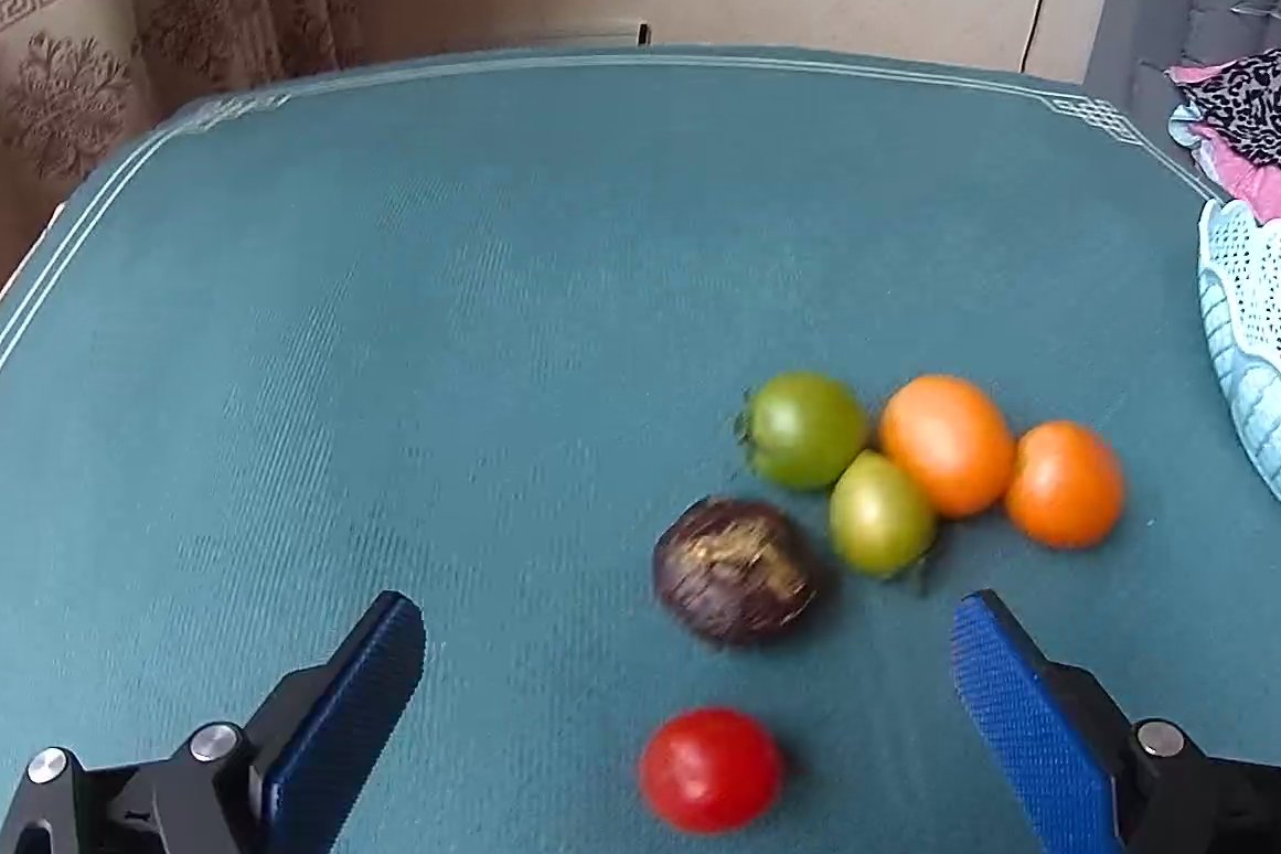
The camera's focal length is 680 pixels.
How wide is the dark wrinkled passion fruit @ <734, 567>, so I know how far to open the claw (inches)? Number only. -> 1.5
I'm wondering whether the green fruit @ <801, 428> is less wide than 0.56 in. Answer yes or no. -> No.
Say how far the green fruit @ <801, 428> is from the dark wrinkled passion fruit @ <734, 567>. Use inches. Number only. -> 1.7
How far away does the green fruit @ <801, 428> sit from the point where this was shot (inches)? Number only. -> 7.0
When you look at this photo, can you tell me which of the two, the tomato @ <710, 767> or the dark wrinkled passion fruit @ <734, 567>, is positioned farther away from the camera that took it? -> dark wrinkled passion fruit
